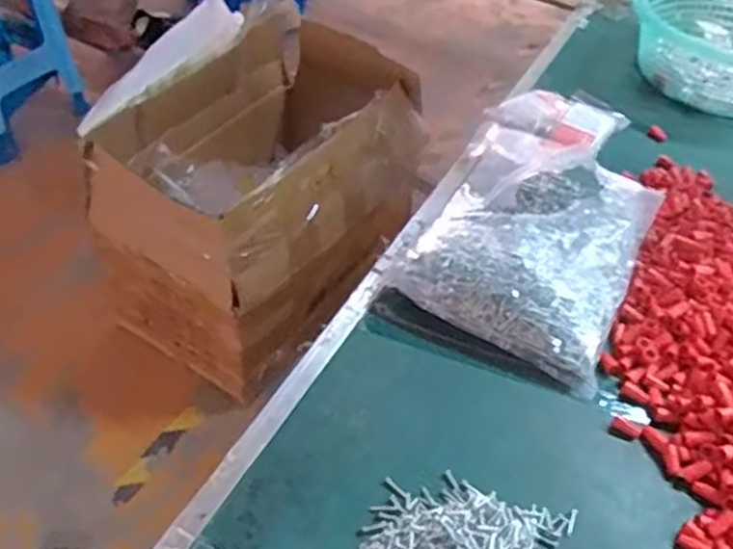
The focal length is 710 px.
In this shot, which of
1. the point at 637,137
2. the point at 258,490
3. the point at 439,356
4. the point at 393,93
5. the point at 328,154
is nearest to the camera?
the point at 258,490

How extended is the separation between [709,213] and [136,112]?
1035 millimetres

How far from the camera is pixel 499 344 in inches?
24.51

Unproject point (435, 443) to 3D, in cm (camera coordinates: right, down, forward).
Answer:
(5.4, 13.4, 55.8)

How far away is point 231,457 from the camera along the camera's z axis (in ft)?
1.770

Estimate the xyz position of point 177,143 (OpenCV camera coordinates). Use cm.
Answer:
(-40.2, -28.1, 150.7)

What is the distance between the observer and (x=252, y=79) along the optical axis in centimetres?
161.9

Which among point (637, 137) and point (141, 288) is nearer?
point (637, 137)

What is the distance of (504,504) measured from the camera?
20.34 inches

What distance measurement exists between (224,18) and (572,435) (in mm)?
1226

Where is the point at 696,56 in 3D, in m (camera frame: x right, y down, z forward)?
(0.423, -0.280, 0.905)

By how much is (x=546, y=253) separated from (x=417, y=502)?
0.254 m

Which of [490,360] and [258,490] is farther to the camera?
[490,360]

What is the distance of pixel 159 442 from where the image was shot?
53.72 inches

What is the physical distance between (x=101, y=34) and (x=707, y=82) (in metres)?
1.781

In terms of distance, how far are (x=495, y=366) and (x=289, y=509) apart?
219mm

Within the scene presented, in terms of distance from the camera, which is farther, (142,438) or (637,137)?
(142,438)

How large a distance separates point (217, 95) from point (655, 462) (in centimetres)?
125.3

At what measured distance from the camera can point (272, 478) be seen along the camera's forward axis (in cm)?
53.3

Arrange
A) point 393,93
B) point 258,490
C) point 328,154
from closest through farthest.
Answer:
point 258,490 → point 328,154 → point 393,93

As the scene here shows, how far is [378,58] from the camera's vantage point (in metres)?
1.563

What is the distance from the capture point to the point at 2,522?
4.155ft

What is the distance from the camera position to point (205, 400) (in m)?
1.406
